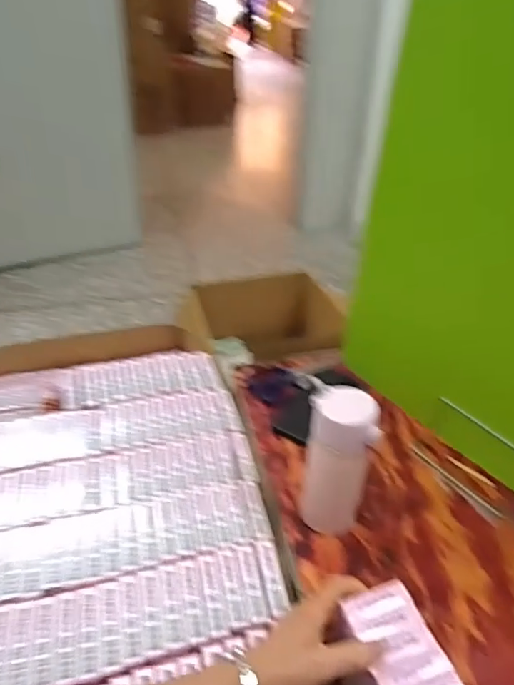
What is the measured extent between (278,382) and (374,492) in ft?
0.815

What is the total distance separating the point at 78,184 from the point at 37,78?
16.61 inches

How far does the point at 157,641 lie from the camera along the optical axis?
1.686 feet

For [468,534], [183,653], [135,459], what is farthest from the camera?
[135,459]

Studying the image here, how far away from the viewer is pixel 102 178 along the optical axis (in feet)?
7.226

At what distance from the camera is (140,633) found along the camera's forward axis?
0.519 meters

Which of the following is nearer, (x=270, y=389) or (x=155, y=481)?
(x=155, y=481)

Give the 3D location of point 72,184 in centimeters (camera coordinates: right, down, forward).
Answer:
(-79.6, -68.2, 220.9)

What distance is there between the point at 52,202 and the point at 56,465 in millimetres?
1784

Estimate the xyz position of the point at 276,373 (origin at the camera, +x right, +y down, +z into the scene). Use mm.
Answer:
(33, 53, 868)

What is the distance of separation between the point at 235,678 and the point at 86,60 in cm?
221.2

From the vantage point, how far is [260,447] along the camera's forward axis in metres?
0.741

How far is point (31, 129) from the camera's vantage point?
2001 millimetres

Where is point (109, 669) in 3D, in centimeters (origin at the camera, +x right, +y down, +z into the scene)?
(-14.2, 31.5, 49.3)

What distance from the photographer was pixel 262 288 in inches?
58.78

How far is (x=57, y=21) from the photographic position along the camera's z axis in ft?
6.218

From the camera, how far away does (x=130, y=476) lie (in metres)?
0.685

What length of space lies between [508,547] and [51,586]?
0.527 m

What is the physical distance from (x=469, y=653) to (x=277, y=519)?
246 mm

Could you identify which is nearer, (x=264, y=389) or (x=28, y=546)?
(x=28, y=546)

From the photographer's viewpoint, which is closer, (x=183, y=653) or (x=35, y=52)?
(x=183, y=653)

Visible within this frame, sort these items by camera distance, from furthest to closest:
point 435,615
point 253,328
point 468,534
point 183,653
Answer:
1. point 253,328
2. point 468,534
3. point 435,615
4. point 183,653

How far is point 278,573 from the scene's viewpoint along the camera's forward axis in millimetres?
571
